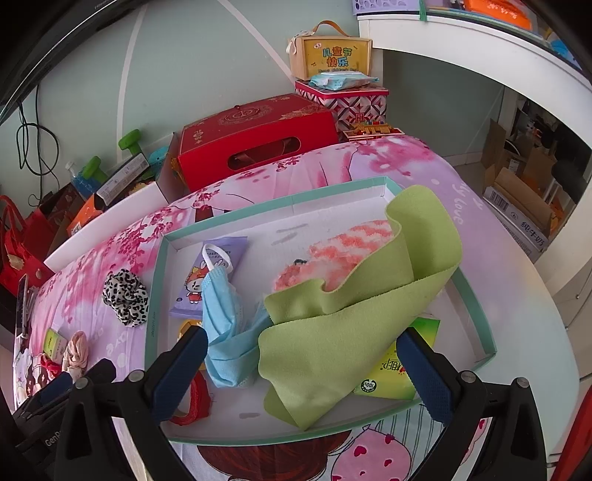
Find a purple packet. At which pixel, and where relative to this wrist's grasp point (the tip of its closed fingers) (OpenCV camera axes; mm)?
(192,286), offset (-109, -11, 81)

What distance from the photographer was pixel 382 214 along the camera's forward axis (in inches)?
10.07

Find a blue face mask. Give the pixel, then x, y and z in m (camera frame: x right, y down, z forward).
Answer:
(222, 322), at (-0.055, 0.044, 0.153)

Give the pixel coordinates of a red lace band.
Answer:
(192, 400)

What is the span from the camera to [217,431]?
144 millimetres

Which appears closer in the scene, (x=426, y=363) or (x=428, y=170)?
(x=426, y=363)

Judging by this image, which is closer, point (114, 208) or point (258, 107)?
point (114, 208)

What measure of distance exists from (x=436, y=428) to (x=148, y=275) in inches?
14.10

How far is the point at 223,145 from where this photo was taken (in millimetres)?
382

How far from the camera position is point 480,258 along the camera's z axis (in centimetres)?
20.2

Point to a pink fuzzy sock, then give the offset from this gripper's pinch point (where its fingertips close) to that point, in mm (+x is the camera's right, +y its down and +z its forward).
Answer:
(344, 248), offset (31, -46, 30)

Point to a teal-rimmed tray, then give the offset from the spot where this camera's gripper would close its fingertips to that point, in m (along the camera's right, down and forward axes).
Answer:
(155,296), offset (-0.157, 0.002, 0.080)

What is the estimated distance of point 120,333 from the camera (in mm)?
208

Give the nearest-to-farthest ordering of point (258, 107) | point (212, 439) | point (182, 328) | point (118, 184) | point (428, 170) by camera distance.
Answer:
point (212, 439) < point (182, 328) < point (428, 170) < point (118, 184) < point (258, 107)

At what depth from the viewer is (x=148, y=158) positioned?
1.568 feet

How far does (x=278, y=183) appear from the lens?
31.5 centimetres

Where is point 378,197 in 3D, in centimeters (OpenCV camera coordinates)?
(10.0, -8.1, 27.0)

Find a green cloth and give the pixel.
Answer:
(333, 322)

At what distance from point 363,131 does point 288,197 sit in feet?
1.206

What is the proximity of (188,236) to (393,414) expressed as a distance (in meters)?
0.282

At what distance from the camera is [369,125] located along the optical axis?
1.524ft

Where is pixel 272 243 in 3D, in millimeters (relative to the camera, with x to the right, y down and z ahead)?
(-31, -20, 252)

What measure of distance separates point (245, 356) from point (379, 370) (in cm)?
8.9
